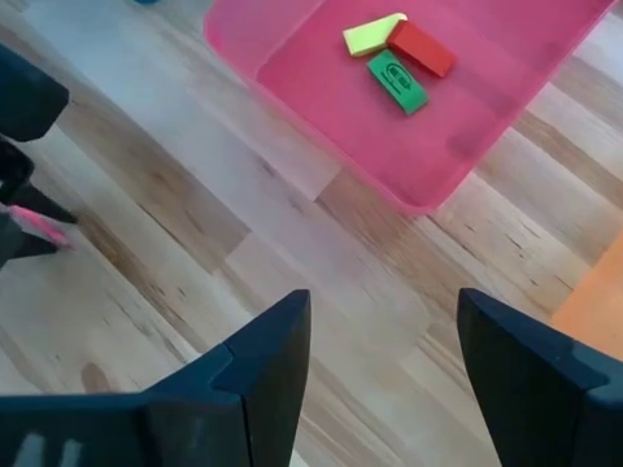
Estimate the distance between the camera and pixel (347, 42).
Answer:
Approximately 12.2 in
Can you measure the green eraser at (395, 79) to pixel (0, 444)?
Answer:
Approximately 12.0 in
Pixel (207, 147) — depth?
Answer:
Approximately 12.8 in
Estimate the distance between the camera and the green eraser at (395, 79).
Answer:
Approximately 11.8 in
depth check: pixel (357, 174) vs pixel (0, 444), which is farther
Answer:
Pixel (357, 174)
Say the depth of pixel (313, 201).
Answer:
Approximately 12.0 in
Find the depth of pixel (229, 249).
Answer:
Approximately 12.1 in
